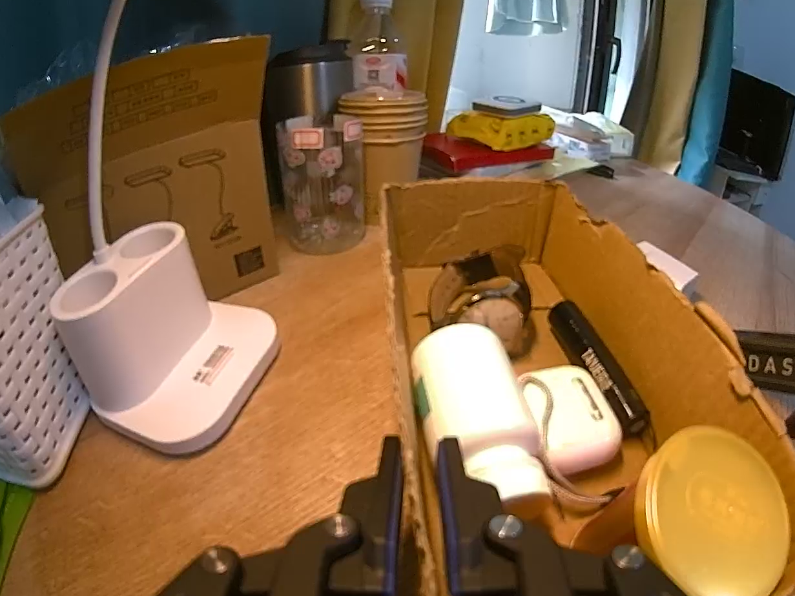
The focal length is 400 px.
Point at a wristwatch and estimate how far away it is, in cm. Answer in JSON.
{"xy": [484, 288], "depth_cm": 19.8}
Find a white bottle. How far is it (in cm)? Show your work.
Position in the image: (467, 390)
Endpoints: (426, 443), (528, 409)
Span in pixels = sqrt((528 - 426)^2 + (443 - 409)^2) = 108 px
True span: about 3.8 cm
Distance = focal length * true span / span in pixels = 400 * 3.8 / 108 = 14.1 cm
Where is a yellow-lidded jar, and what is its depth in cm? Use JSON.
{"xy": [710, 513], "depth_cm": 7.4}
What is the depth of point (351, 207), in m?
0.284
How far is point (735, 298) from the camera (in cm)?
27.7
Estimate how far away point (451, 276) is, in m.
0.229
